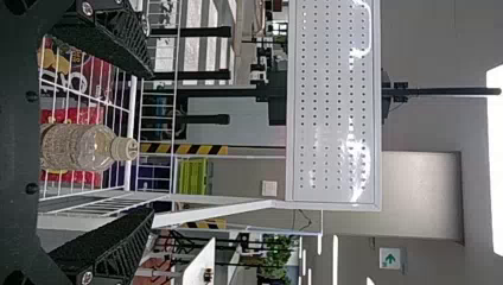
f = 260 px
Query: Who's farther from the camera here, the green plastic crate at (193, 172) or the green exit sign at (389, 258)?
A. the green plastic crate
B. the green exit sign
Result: B
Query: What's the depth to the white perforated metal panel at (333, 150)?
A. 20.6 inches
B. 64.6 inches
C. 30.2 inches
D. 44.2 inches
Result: A
